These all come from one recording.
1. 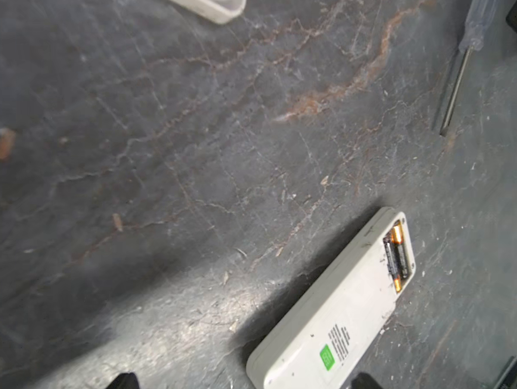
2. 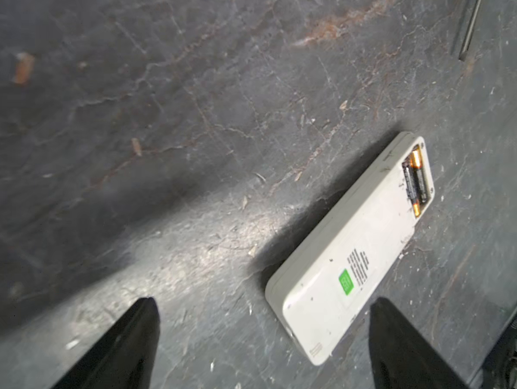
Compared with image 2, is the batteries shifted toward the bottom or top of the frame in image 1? bottom
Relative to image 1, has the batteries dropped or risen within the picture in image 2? risen
